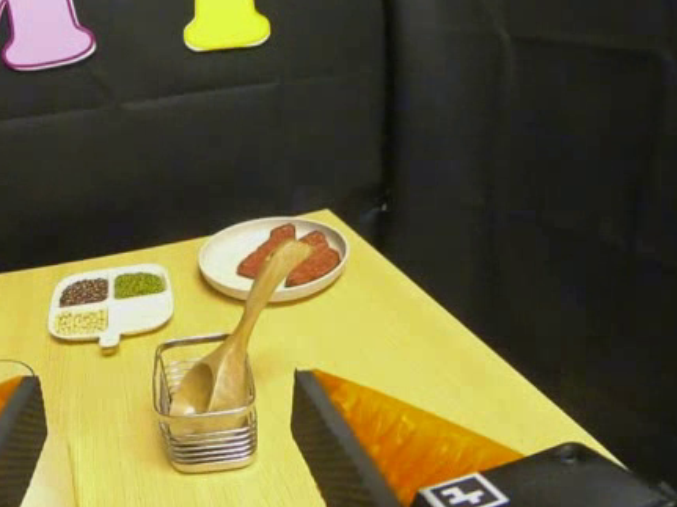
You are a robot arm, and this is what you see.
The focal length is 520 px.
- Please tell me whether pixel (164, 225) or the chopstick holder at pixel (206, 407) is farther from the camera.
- Pixel (164, 225)
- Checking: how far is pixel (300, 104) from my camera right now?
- 90.7 centimetres
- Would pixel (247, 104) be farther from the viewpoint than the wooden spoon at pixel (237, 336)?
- Yes
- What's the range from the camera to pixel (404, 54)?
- 97.4 centimetres
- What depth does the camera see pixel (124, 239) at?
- 80.4 centimetres
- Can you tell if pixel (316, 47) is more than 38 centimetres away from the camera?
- Yes
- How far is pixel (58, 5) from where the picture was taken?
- 57.5 centimetres
